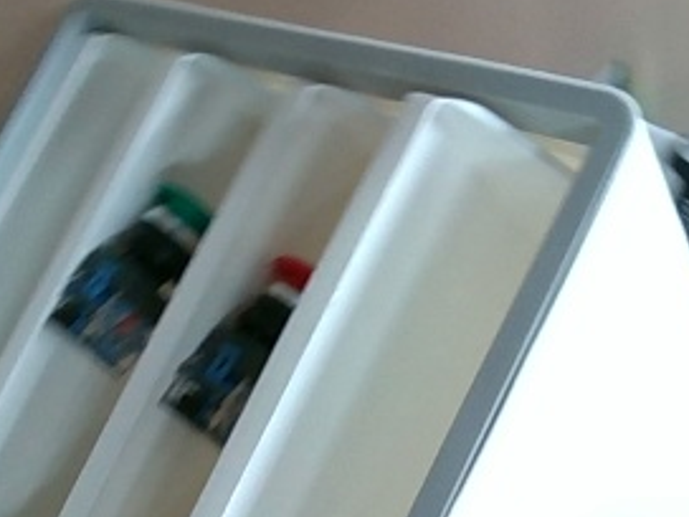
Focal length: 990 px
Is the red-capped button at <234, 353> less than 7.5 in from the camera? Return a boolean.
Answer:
false
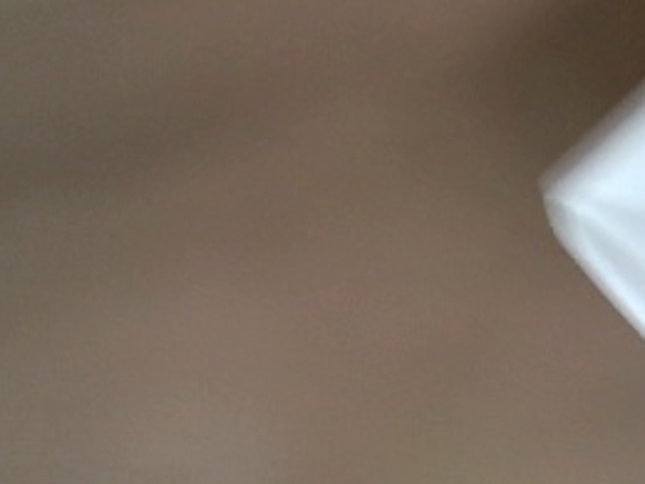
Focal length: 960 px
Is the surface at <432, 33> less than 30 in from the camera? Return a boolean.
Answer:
true
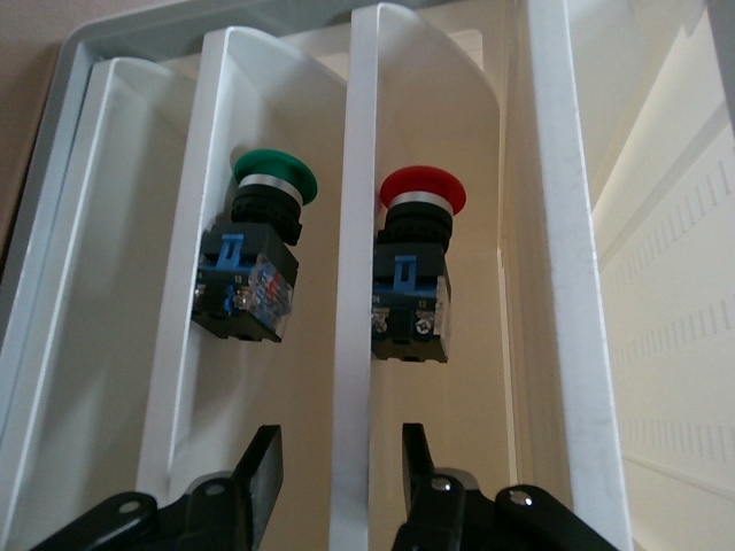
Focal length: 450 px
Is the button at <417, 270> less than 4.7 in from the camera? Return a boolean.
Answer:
false
